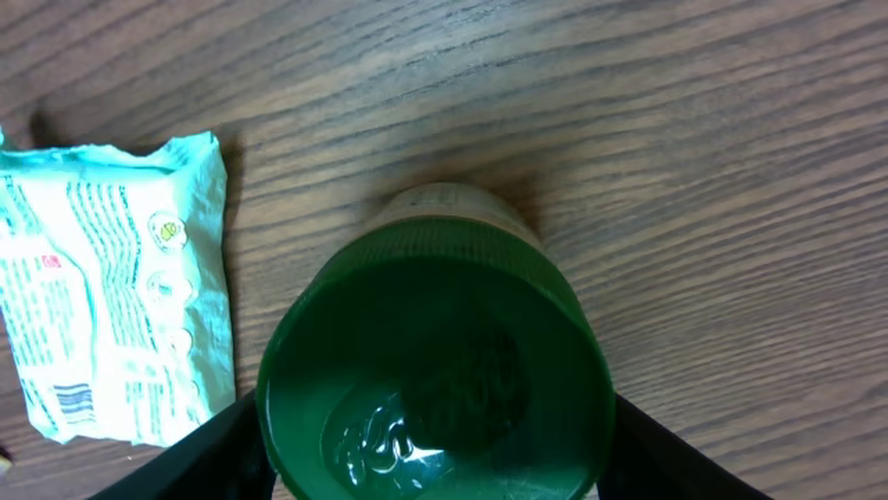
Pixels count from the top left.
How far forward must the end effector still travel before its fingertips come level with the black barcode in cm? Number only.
5.2
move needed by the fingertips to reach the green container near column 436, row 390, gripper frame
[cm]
0.0 left; 1.7 up; 1.3 back
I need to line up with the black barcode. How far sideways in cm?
13.3 left
